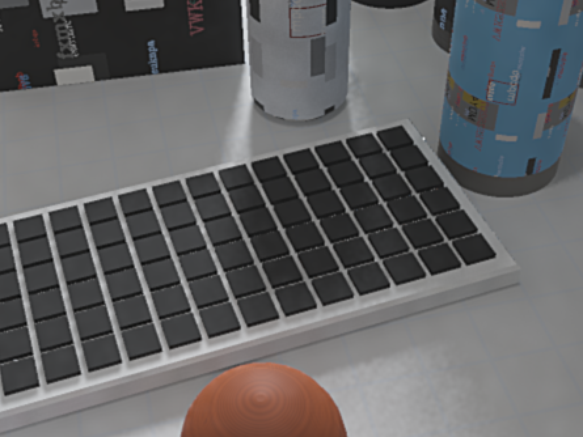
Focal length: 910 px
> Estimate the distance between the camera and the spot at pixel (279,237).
467mm.
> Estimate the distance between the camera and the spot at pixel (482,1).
442mm.
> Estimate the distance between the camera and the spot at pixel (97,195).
497mm.
